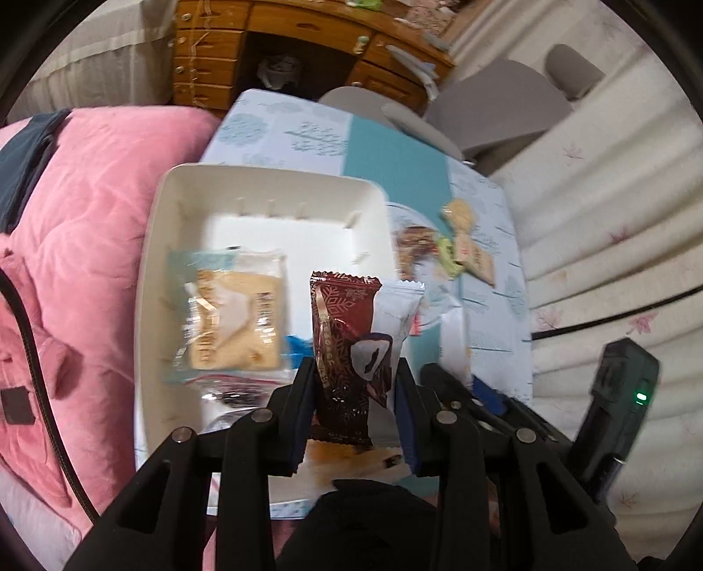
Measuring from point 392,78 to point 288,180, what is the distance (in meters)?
0.999

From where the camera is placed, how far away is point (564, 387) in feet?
1.310

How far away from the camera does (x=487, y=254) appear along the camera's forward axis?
459mm

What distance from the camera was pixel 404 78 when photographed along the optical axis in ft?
2.737

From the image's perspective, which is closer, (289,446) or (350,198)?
(289,446)

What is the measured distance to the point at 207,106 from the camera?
37.05 inches

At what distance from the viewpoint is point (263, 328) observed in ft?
0.866

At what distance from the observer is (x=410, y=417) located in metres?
0.079

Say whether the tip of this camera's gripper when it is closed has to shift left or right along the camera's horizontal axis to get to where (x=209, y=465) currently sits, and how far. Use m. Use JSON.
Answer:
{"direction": "left", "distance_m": 0.042}

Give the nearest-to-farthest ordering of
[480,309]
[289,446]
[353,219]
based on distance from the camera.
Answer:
[289,446]
[353,219]
[480,309]

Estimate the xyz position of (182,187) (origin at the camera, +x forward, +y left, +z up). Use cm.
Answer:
(23.3, 18.0, 11.8)

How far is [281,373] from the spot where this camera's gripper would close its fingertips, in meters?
0.162

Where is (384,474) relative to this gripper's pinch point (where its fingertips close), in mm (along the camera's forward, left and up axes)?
(61, -30, -114)

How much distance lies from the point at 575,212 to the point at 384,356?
0.611m

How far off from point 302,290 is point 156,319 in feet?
0.555

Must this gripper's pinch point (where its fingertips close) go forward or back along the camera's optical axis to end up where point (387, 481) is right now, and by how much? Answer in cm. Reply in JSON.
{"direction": "forward", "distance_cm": 6.0}

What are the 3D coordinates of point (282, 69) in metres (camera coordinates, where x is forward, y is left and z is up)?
(1.037, 0.361, 1.228)

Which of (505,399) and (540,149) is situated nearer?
(505,399)

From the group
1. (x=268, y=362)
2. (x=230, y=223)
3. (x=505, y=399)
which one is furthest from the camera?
(x=230, y=223)

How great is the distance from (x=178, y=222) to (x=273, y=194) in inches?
4.64

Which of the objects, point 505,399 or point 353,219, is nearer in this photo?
point 505,399

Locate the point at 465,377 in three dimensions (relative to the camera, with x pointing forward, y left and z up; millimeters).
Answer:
(167, -78, -54)

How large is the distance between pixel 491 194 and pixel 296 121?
1.557ft

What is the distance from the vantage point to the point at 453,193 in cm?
49.5

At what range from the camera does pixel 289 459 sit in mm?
64

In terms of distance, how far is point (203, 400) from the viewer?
23.8 cm

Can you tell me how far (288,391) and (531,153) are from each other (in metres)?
0.718
